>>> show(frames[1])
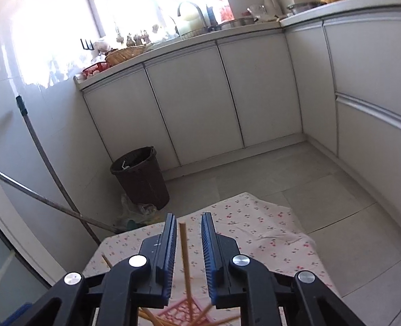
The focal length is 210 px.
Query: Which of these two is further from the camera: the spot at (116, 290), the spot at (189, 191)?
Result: Probably the spot at (189, 191).
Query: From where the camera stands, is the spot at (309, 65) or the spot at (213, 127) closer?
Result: The spot at (309, 65), by the look of it.
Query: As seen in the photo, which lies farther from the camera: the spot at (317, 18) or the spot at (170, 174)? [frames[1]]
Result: The spot at (170, 174), by depth.
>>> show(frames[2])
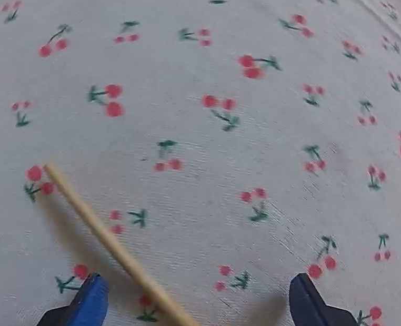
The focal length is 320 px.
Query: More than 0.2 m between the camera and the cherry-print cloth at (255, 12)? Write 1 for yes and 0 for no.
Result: 0
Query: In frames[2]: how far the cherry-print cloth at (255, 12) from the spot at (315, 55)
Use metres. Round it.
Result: 0.04 m
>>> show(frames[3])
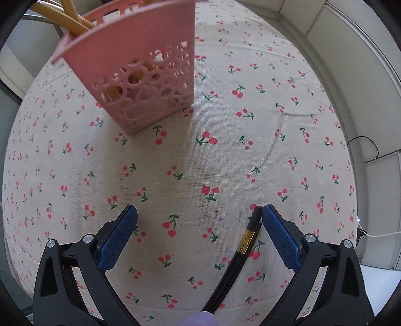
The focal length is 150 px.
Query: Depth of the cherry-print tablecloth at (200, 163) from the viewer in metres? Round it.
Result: It's 0.13 m away.
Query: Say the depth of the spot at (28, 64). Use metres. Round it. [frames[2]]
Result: Looks like 0.13 m.
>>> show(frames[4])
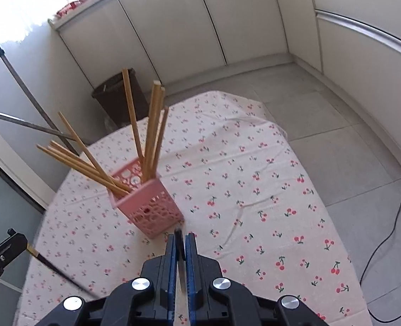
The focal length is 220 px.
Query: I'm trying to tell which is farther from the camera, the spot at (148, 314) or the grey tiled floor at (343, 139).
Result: It would be the grey tiled floor at (343, 139).
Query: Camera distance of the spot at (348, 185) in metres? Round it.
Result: About 0.56 m from the camera.
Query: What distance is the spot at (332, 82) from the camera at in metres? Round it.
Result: It's roughly 0.85 m from the lens.
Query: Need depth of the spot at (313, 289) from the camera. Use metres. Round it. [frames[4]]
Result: Close to 0.21 m.
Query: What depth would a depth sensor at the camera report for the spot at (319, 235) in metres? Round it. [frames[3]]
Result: It's roughly 0.12 m from the lens.
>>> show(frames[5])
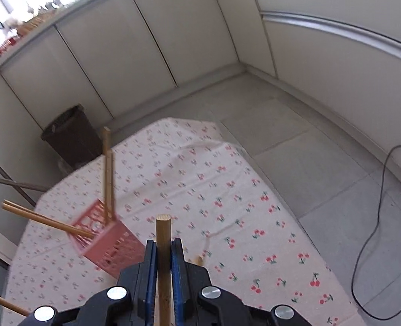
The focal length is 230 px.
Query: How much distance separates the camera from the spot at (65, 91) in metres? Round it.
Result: Its depth is about 1.07 m.
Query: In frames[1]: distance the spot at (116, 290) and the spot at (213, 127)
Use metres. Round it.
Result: 1.17 m
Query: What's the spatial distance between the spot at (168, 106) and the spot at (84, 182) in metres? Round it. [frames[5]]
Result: It comes to 0.88 m.
